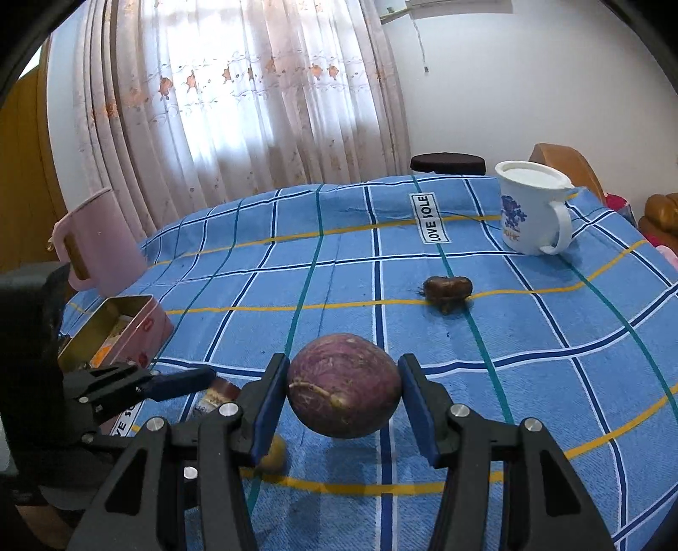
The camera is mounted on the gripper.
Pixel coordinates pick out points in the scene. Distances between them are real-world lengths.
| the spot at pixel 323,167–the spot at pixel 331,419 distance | 1.66 m. |
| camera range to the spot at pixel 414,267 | 0.27 m. |
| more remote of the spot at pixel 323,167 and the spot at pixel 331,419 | The spot at pixel 323,167. |
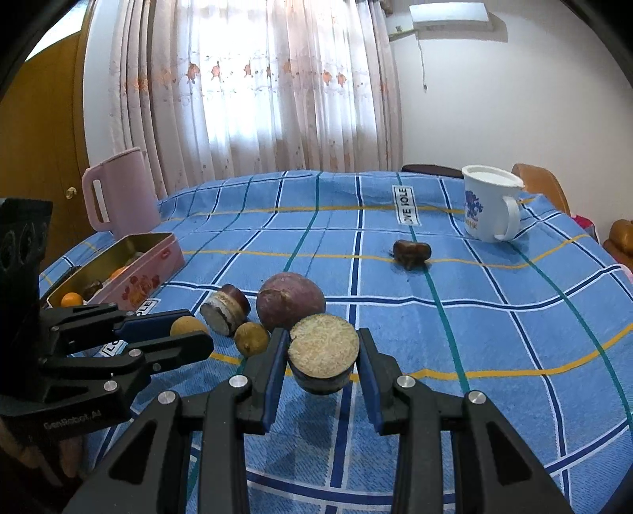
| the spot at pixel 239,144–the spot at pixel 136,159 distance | 0.92 m. |
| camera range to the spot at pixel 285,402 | 0.13 m. |
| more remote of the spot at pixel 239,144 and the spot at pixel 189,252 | The spot at pixel 239,144. |
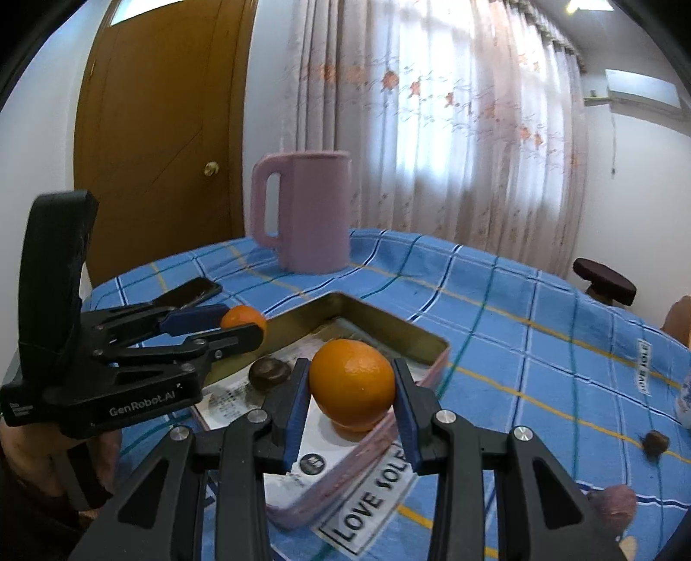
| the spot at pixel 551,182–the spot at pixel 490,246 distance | 0.88 m. |
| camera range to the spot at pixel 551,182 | 1.40 m. |
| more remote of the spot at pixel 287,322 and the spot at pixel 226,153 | The spot at pixel 226,153. |
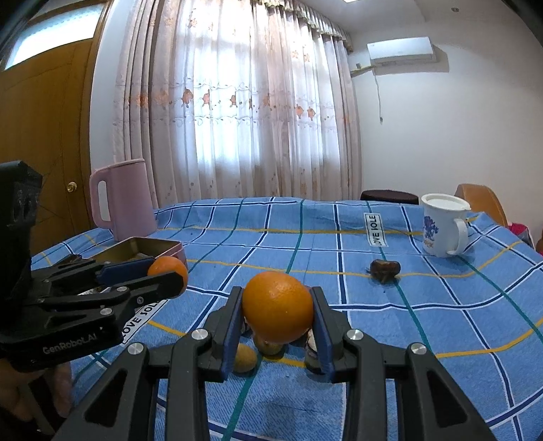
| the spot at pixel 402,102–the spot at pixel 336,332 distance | 2.70 m. |
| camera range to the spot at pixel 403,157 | 2.06 m. |
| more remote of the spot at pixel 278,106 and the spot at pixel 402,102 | The spot at pixel 402,102. |
